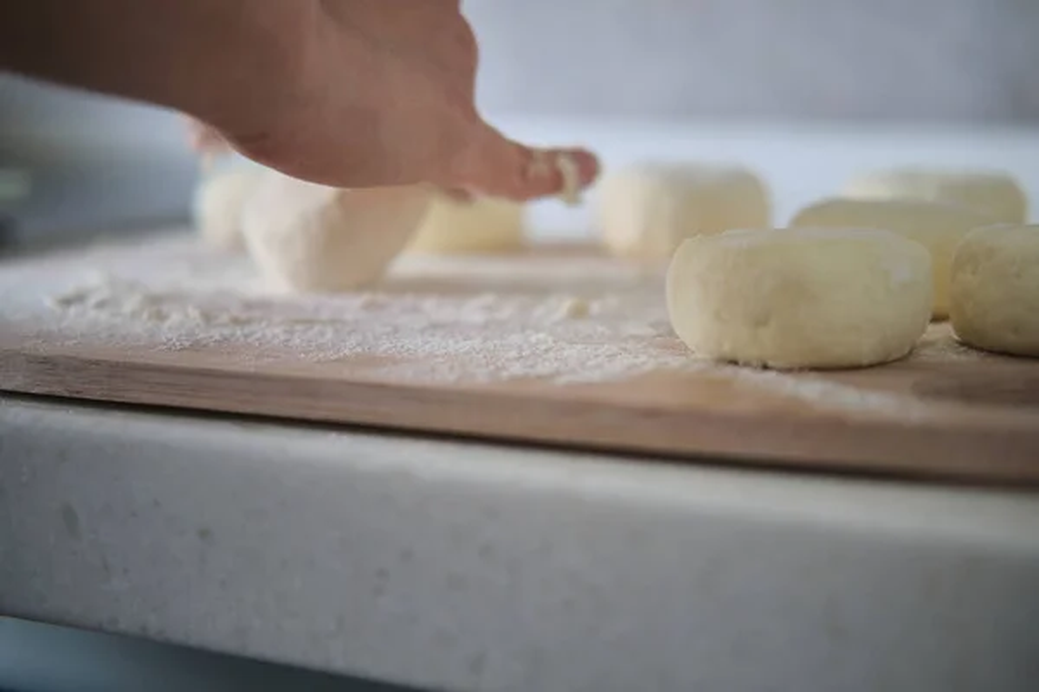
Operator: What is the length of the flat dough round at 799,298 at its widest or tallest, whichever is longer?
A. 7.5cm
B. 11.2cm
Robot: A
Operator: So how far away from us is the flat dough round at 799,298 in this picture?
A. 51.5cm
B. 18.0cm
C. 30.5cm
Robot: A
